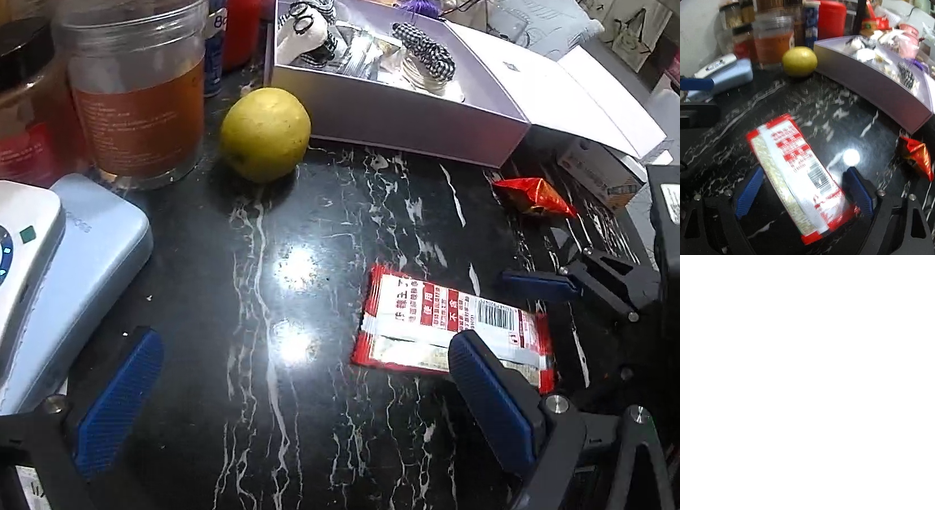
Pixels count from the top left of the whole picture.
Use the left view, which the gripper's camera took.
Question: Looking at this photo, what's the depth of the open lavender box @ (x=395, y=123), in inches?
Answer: 9.8 inches

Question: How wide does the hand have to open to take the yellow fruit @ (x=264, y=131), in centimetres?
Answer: 5.3 centimetres

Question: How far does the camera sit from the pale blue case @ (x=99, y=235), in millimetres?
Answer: 147 millimetres

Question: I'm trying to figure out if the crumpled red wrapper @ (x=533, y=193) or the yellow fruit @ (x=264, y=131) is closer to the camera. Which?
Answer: the yellow fruit

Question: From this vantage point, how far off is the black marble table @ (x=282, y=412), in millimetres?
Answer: 146 millimetres

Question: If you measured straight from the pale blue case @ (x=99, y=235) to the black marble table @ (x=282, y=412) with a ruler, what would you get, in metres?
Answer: 0.121 metres

